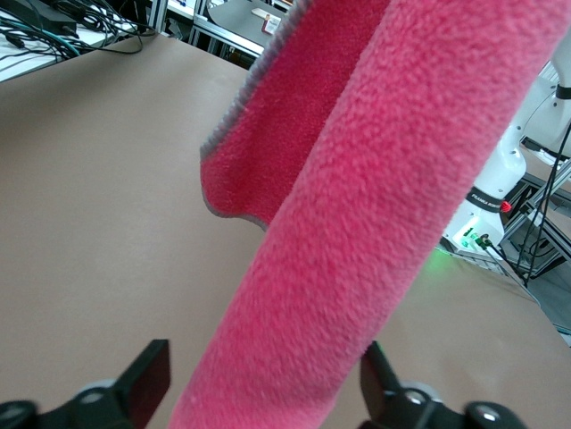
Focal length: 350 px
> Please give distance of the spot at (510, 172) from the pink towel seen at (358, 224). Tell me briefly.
Around 32.5 inches, point to point.
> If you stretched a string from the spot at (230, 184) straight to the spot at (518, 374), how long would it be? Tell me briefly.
I get 26.6 inches.
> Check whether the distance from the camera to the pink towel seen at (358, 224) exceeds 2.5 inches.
Yep
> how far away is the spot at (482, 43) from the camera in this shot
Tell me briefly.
Roughly 3.7 inches from the viewpoint.
